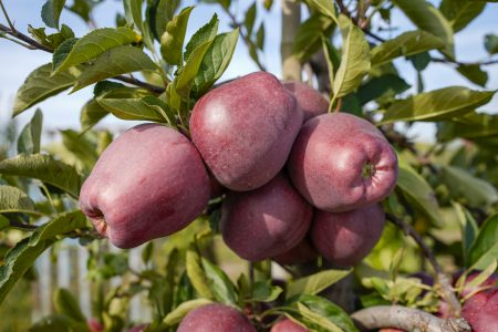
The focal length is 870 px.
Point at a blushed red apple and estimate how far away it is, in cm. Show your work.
Position in the image: (145, 186)
Endpoints: (93, 222), (196, 151)
Size in the image = sqrt((196 - 93)^2 + (222 - 151)^2) = 125 px
Real size ≈ 7.4 cm
Distance = focal length * real size / size in the image = 870 * 7.4 / 125 = 51.5 cm
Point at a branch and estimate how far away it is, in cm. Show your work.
Position in the image: (433, 262)
Endpoints: (391, 214), (460, 310)
Size in the image = sqrt((460 - 391)^2 + (310 - 214)^2) = 118 px
Real size ≈ 8.0 cm
Distance = focal length * real size / size in the image = 870 * 8.0 / 118 = 59.0 cm
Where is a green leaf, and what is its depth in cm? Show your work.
Position in the image: (437, 104)
Endpoints: (384, 114), (494, 93)
Size in the image = sqrt((494 - 384)^2 + (114 - 93)^2) = 112 px
Real size ≈ 8.0 cm
Distance = focal length * real size / size in the image = 870 * 8.0 / 112 = 62.1 cm
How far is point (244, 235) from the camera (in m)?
0.570
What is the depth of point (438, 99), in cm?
62.3
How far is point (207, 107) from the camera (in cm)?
52.6
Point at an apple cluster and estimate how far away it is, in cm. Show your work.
Position in the image: (255, 172)
Endpoints: (84, 183), (396, 174)
Size in the image = sqrt((396 - 84)^2 + (183 - 174)^2) = 312 px
Real size ≈ 19.4 cm
Distance = focal length * real size / size in the image = 870 * 19.4 / 312 = 54.1 cm
